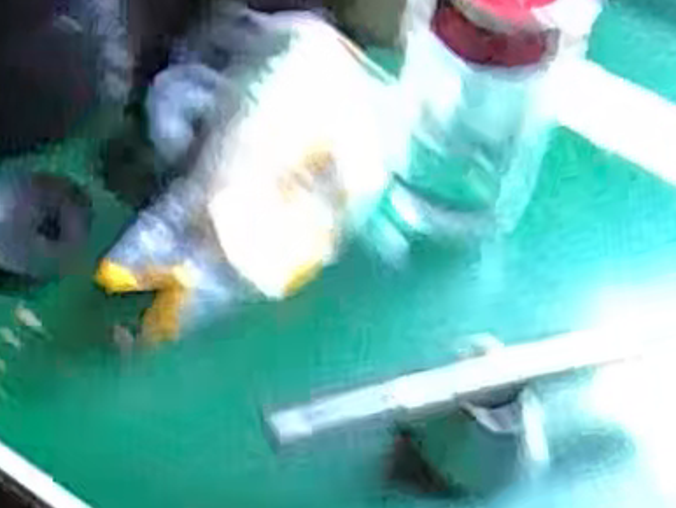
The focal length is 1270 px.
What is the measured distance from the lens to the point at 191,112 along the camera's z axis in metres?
0.666

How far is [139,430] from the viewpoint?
1.981ft

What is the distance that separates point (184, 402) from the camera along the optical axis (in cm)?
60.2

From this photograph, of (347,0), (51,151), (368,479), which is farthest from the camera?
(347,0)

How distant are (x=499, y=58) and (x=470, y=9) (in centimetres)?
2.6

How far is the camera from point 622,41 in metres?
0.819

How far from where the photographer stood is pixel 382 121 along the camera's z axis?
25.15 inches

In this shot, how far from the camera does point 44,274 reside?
61.8 cm

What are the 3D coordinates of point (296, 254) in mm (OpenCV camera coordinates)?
(-21, 0, 629)

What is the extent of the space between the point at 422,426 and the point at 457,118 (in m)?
0.152

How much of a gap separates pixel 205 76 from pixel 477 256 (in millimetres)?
171

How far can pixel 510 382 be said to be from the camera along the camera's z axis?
55.9cm

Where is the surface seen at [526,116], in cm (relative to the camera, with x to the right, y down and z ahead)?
(9.1, -6.8, 63.2)

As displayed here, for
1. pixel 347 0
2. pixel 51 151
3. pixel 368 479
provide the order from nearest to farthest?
pixel 368 479
pixel 51 151
pixel 347 0

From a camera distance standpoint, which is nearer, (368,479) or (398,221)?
(368,479)

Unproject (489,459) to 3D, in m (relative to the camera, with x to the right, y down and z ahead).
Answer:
(0.067, 0.093, 0.588)

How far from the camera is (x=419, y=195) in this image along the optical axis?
66.0 cm

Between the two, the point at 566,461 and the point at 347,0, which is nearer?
the point at 566,461

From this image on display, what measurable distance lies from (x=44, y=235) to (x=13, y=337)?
0.172 ft

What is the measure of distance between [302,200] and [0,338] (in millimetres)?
163

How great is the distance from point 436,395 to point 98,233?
0.614 feet

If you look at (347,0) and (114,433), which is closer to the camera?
(114,433)

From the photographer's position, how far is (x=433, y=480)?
0.594 m
